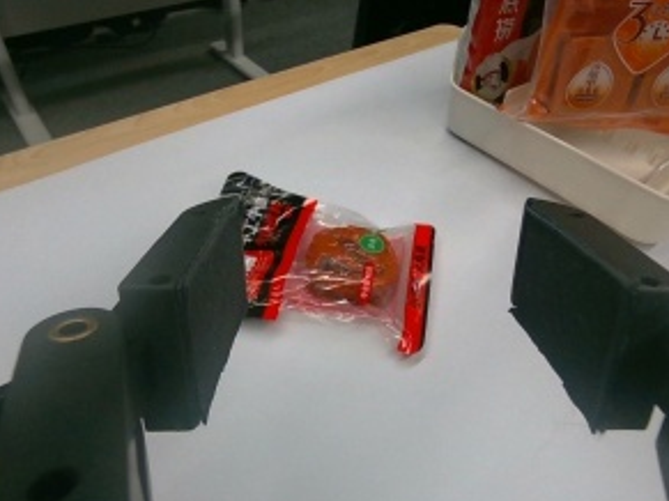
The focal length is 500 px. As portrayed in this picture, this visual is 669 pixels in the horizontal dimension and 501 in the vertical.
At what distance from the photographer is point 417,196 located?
15.80 inches

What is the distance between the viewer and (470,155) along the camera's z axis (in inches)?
17.65

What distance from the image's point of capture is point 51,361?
0.066 m

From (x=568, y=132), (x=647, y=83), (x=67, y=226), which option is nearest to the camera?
(x=67, y=226)

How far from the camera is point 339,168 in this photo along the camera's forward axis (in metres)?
0.420

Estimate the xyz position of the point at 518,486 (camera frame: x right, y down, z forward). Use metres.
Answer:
(0.092, 0.118, 0.245)

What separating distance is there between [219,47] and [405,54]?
150.0cm

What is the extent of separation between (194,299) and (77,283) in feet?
0.905

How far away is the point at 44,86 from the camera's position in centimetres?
171.6

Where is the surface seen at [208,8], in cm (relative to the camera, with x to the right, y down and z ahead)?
(-56.3, -108.3, 223.7)

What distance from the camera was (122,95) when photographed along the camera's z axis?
1.709 metres

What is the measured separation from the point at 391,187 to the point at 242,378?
0.668 feet

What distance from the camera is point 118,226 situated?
0.354 m

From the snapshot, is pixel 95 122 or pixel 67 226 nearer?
pixel 67 226

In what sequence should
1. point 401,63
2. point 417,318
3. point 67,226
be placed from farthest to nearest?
point 401,63, point 67,226, point 417,318

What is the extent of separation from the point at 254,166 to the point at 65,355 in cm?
35.7

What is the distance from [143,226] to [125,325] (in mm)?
300

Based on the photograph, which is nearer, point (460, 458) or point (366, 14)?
point (460, 458)

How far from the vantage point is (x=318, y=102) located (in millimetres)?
496

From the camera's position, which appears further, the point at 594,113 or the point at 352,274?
the point at 594,113

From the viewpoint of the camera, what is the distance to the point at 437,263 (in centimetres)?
35.1

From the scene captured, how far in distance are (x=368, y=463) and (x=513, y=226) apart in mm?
222

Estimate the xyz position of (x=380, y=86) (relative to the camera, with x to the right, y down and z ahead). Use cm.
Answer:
(4.9, -17.5, 52.9)
